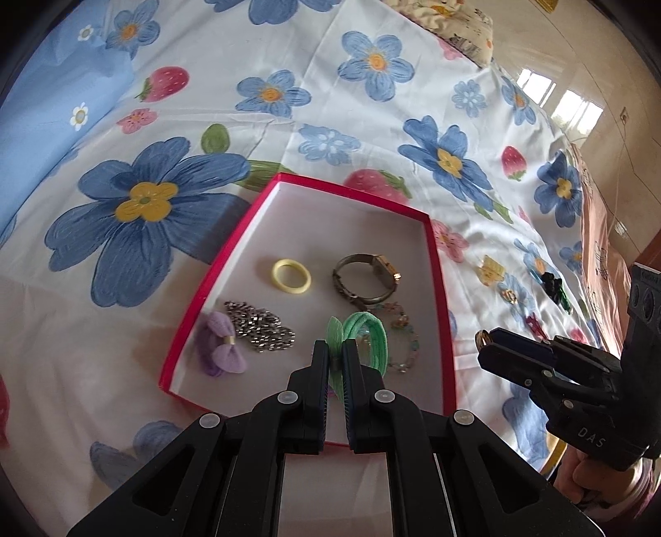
Quick one: the watch at (368, 278) nearer the lens than the black scrunchie at (552, 283)? Yes or no? Answer: yes
Quick one: the surface at (495, 265) nearer the lens than the purple bow at (221, 351)? Yes or no? Answer: no
Quick one: the surface at (395, 376) nearer the lens than the red box at (436, 264)? Yes or no? Answer: yes
Quick one: the surface at (258, 491) nearer the lens than the surface at (401, 362)? Yes or no? Answer: yes
Quick one: the surface at (139, 434) nearer the lens than the surface at (183, 246)? Yes or no? Answer: yes
What's the depth of the surface at (349, 459) in this frame? Answer: 14.3 cm
Determine the distance from the black scrunchie at (552, 283) to the purple bow at (221, 351). Answer: 55.1 cm
